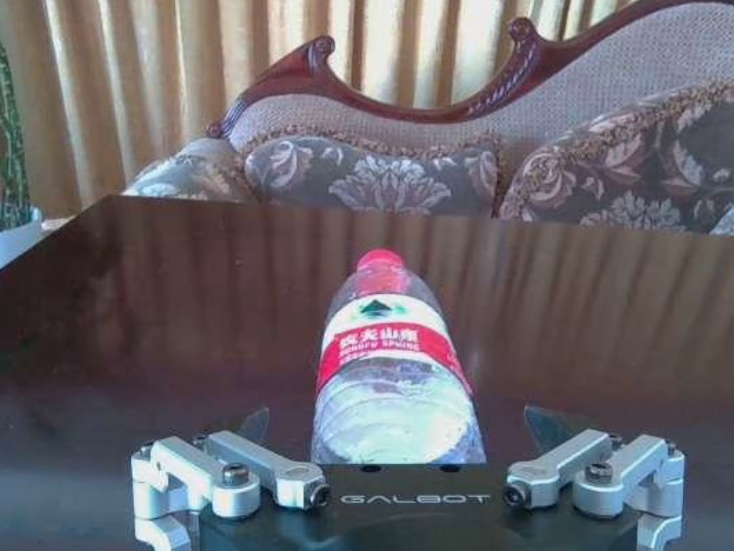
> Find a bottle and give the pixel. Answer unknown if you can't see it.
(389, 369)
